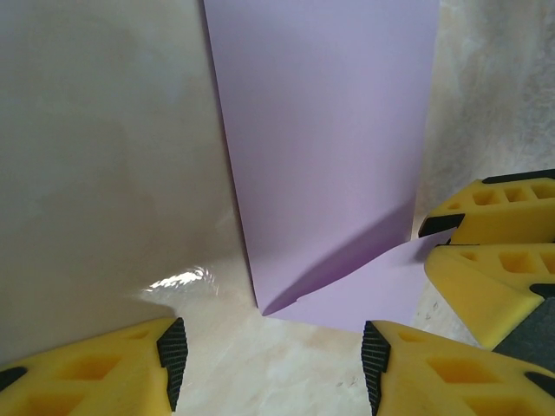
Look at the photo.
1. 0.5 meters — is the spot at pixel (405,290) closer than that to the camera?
yep
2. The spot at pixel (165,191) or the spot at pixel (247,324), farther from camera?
the spot at pixel (247,324)
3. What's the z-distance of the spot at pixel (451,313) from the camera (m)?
0.286 meters
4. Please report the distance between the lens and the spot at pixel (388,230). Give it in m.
0.163 meters
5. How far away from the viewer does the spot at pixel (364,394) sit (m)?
0.202 meters
